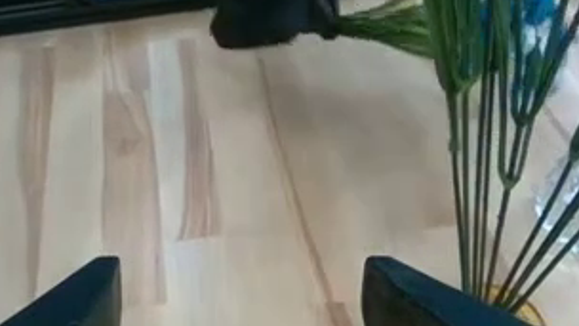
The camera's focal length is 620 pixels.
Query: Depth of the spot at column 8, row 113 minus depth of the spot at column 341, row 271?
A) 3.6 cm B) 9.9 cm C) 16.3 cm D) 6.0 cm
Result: B
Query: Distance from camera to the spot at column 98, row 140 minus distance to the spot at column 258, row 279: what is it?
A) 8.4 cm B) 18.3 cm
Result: A
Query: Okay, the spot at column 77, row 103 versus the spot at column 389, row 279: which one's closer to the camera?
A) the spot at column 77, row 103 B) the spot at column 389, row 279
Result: B
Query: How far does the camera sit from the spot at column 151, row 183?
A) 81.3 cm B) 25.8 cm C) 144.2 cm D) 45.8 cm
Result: D
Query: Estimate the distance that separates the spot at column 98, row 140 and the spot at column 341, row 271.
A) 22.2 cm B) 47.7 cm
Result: A
